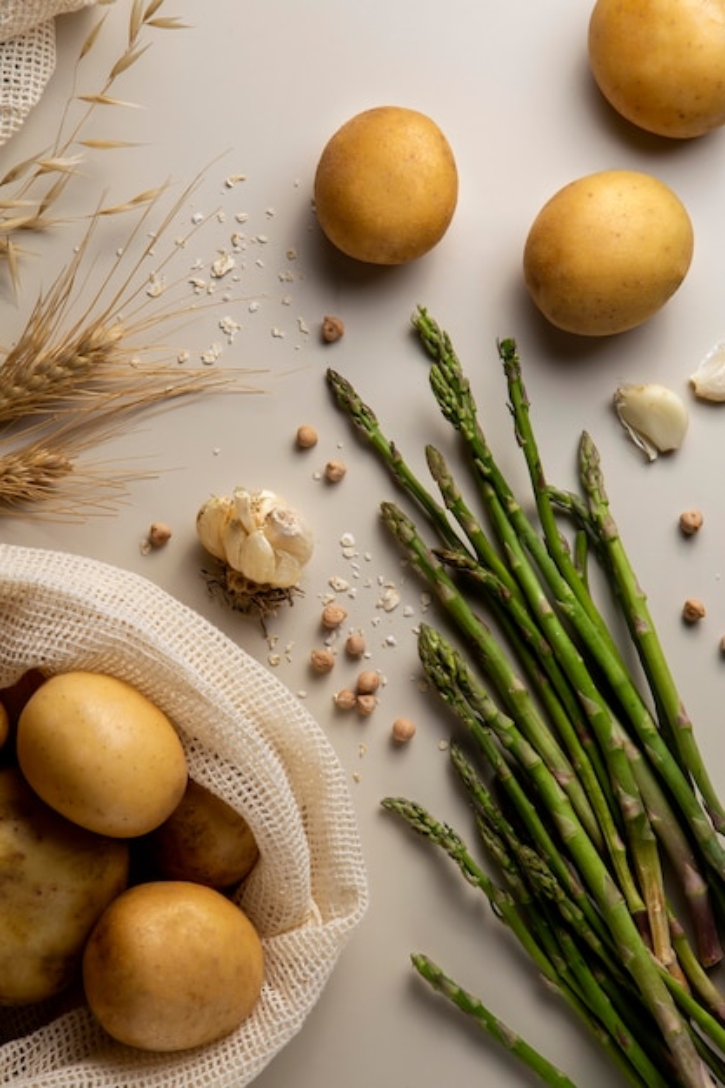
How wide is the garlic clove @ (652, 417), for grasping purposes?
(A) 0.023 m
(B) 0.043 m
(C) 0.013 m
(D) 0.007 m
=> A
Is the garlic bulb @ (256, 546)'s width under 0.054 m?
(A) No
(B) Yes
=> B
Would the potato @ (172, 967) go between two walls 0.03 m apart?
(A) No
(B) Yes
=> A
Which has the larger distance to the camera, the garlic clove @ (652, 417) or the potato @ (172, 967)?
(A) the garlic clove
(B) the potato
=> A
